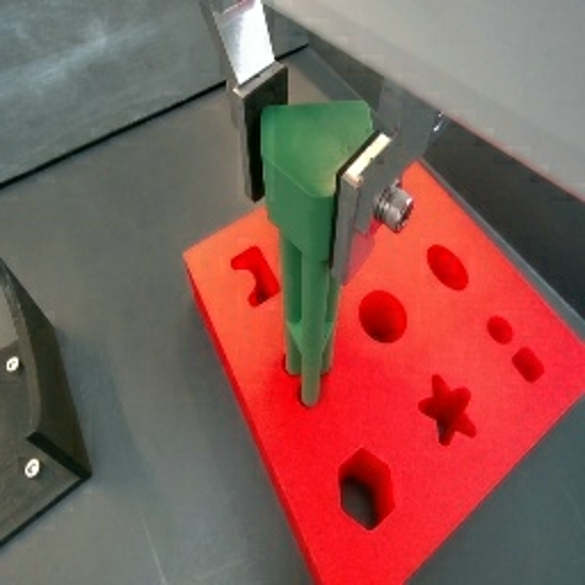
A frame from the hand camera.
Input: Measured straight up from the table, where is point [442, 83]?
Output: 0.235 m
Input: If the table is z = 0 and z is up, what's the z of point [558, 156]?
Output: 0.235 m
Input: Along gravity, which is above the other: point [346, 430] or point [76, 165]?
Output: point [346, 430]
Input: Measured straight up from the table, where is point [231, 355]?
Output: 0.049 m
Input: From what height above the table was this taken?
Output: 0.274 m
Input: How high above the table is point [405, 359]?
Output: 0.049 m
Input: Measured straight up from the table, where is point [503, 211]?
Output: 0.019 m
